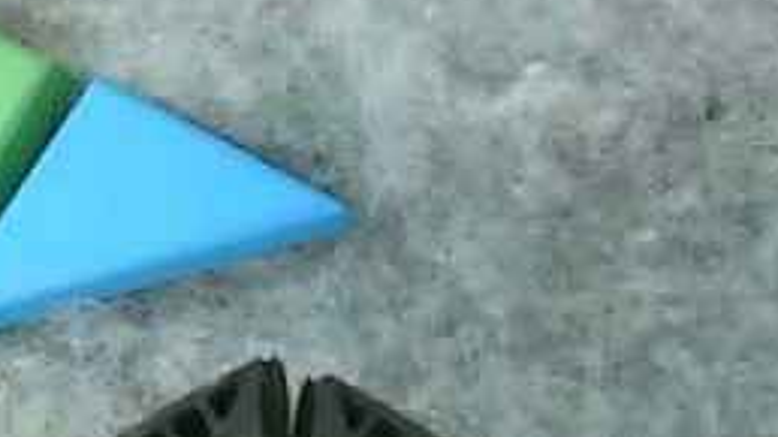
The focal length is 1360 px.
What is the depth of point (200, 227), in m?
0.147
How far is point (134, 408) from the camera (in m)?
0.154
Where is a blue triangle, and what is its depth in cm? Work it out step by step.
Pixel: (125, 206)
Edge pixels: (89, 86), (144, 287)
Span in pixels = sqrt((144 - 89)**2 + (287 - 86)**2) = 208 px
Actual span ~ 2.4 cm
Distance from the camera = focal length * actual span / span in pixels = 1360 * 2.4 / 208 = 15.7 cm
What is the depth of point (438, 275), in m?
0.153
